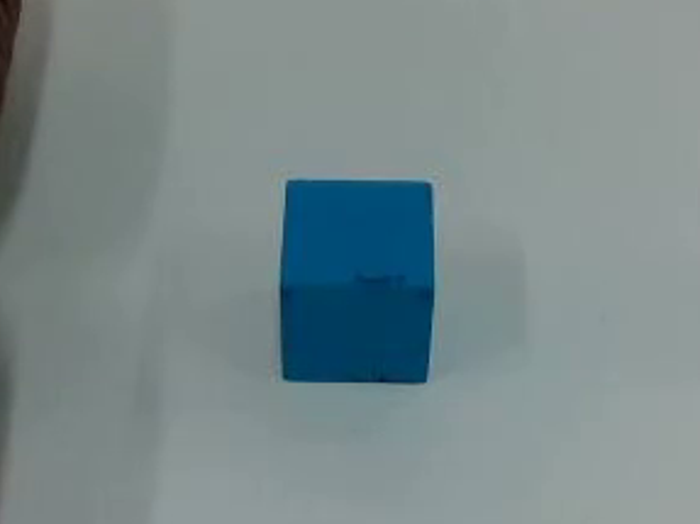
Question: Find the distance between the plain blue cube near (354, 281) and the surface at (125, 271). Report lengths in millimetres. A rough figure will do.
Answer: 107 millimeters.

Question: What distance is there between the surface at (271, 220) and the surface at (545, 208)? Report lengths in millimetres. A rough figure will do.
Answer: 102 millimeters.

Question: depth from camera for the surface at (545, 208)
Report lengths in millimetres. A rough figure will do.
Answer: 560 millimeters.

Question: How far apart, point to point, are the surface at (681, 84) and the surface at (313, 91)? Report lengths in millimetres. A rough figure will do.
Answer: 148 millimeters.

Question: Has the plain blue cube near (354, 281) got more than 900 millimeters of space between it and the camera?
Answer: No.

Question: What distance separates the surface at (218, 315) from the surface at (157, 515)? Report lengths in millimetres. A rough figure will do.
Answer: 87 millimeters.

